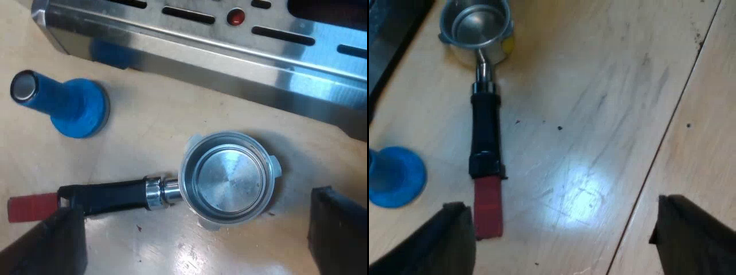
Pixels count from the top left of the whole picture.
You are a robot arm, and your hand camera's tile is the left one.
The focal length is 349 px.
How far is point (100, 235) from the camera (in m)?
0.28
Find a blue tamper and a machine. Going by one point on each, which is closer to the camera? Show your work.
Blue tamper: at (74, 108), depth ≈ 27.1 cm
Machine: at (229, 57), depth ≈ 21.2 cm
Compare the depths: 21.2 < 27.1
Answer: machine
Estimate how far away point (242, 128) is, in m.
0.26
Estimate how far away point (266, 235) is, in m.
0.24
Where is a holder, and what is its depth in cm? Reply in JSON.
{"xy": [229, 180], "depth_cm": 23.4}
